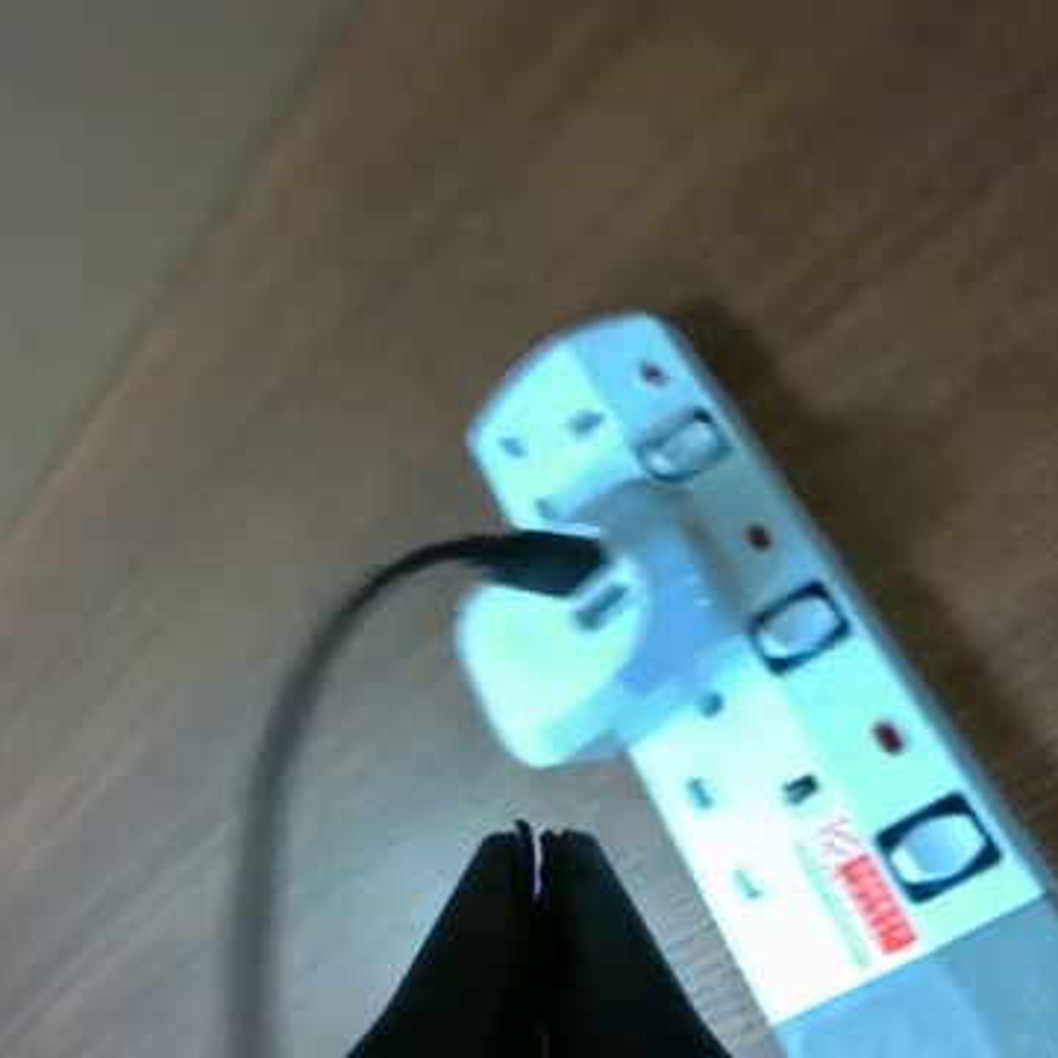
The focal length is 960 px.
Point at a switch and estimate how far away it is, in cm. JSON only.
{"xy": [789, 624], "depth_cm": 21.8}
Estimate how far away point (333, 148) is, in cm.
38.3
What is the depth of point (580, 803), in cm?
27.4
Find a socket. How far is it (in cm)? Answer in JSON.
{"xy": [847, 739], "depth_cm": 20.7}
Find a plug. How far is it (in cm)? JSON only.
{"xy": [559, 645], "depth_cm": 21.2}
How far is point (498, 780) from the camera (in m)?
0.29
